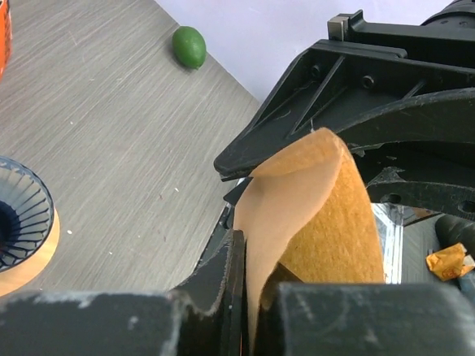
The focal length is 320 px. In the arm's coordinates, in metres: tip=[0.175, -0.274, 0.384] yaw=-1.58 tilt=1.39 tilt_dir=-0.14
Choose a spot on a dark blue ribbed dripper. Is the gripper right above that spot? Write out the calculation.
Dark blue ribbed dripper: pixel (15, 212)
Where the gripper would land: (79, 313)
Offset right in the picture ~ -0.097 m
Offset up in the picture ~ 0.066 m
Picture right, in the arm's axes = (cos(yaw), sin(yaw)) = (cos(-1.58), sin(-1.58)) = (-0.009, -1.000)
Picture up, in the arm's axes = (-sin(yaw), cos(yaw)) = (1.000, -0.009)
Move = offset right * picture right + offset up * picture up = -0.097 * (-0.009, -1.000) + 0.066 * (1.000, -0.009) = (0.067, 0.096) m
New position = tip + move = (0.175, -0.274) + (0.067, 0.096) = (0.242, -0.178) m
Distance to move = sqrt(0.067**2 + 0.096**2) = 0.117 m
Lined up (within 0.02 m)? 0.117 >= 0.02, so no
